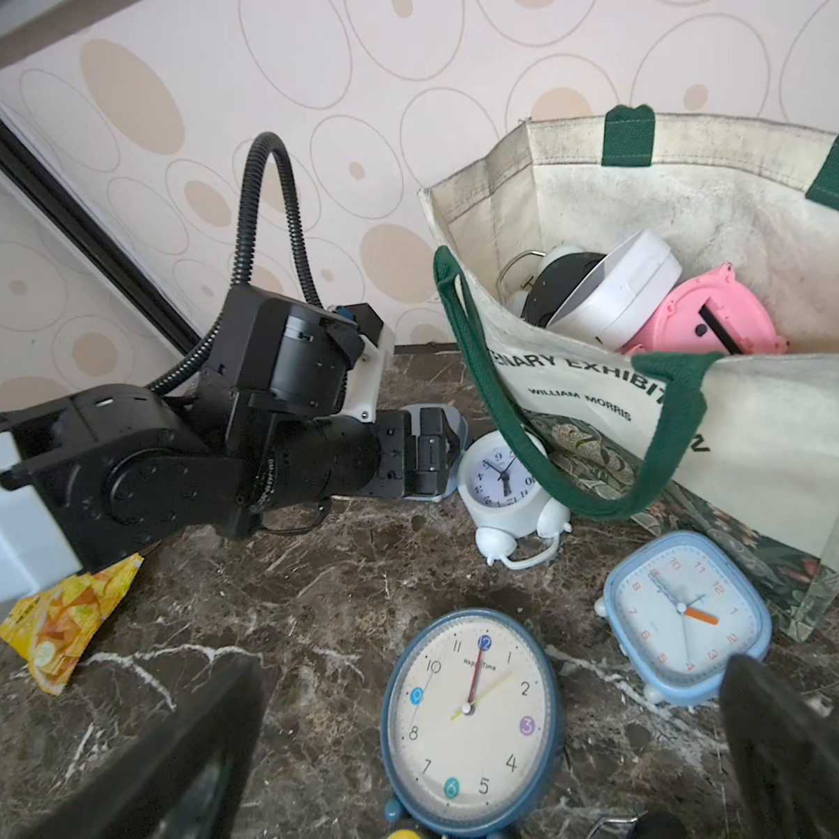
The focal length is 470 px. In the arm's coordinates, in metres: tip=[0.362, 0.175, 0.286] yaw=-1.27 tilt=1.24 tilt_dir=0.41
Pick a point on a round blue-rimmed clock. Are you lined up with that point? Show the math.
Round blue-rimmed clock: pixel (470, 718)
Spot straight below the gripper: (619, 824)
Gap right in the picture ≈ -0.087 m
Gap up in the picture ≈ 0.050 m
Picture right, in the arm's axes = (cos(yaw), sin(yaw)) = (cos(-1.27), sin(-1.27)) = (0.296, -0.955)
Picture up, in the arm's axes = (-sin(yaw), cos(yaw)) = (0.955, 0.296)
Move = gap right × picture right + gap up × picture up = -0.087 × (0.296, -0.955) + 0.050 × (0.955, 0.296) = (0.022, 0.098) m
New position = tip + move = (0.362, 0.175) + (0.022, 0.098) = (0.384, 0.273) m
Distance to move = √(0.022² + 0.098²) = 0.100 m
Lined up (within 0.02 m)? 0.100 ≥ 0.02, so no
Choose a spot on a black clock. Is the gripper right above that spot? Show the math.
Black clock: pixel (558, 290)
Spot straight below the gripper: (619, 824)
Gap right in the picture ≈ 0.018 m (as if seen from straight overhead; perspective puts the point's pixel left of the landing spot)
Gap up in the picture ≈ 0.326 m
Picture right, in the arm's axes = (cos(yaw), sin(yaw)) = (cos(-1.27), sin(-1.27)) = (0.296, -0.955)
Picture up, in the arm's axes = (-sin(yaw), cos(yaw)) = (0.955, 0.296)
Move = gap right × picture right + gap up × picture up = 0.018 × (0.296, -0.955) + 0.326 × (0.955, 0.296) = (0.317, 0.079) m
New position = tip + move = (0.362, 0.175) + (0.317, 0.079) = (0.679, 0.254) m
Distance to move = √(0.317² + 0.079²) = 0.327 m
Lined up (within 0.02 m)? 0.327 ≥ 0.02, so no
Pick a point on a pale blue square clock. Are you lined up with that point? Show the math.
Pale blue square clock: pixel (685, 617)
Spot straight below the gripper: (619, 824)
Gap right in the picture ≈ 0.064 m
Gap up in the picture ≈ 0.097 m
Picture right, in the arm's axes = (cos(yaw), sin(yaw)) = (cos(-1.27), sin(-1.27)) = (0.296, -0.955)
Picture up, in the arm's axes = (-sin(yaw), cos(yaw)) = (0.955, 0.296)
Move = gap right × picture right + gap up × picture up = 0.064 × (0.296, -0.955) + 0.097 × (0.955, 0.296) = (0.112, -0.032) m
New position = tip + move = (0.362, 0.175) + (0.112, -0.032) = (0.474, 0.143) m
Distance to move = √(0.112² + (-0.032)²) = 0.116 m
Lined up (within 0.02 m)? 0.116 ≥ 0.02, so no
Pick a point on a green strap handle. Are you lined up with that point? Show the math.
Green strap handle: pixel (675, 391)
Spot straight below the gripper: (619, 824)
Gap right in the picture ≈ 0.064 m
Gap up in the picture ≈ 0.115 m
Picture right, in the arm's axes = (cos(yaw), sin(yaw)) = (cos(-1.27), sin(-1.27)) = (0.296, -0.955)
Picture up, in the arm's axes = (-sin(yaw), cos(yaw)) = (0.955, 0.296)
Move = gap right × picture right + gap up × picture up = 0.064 × (0.296, -0.955) + 0.115 × (0.955, 0.296) = (0.129, -0.027) m
New position = tip + move = (0.362, 0.175) + (0.129, -0.027) = (0.491, 0.148) m
Distance to move = √(0.129² + (-0.027)²) = 0.132 m
Lined up (within 0.02 m)? 0.132 ≥ 0.02, so no
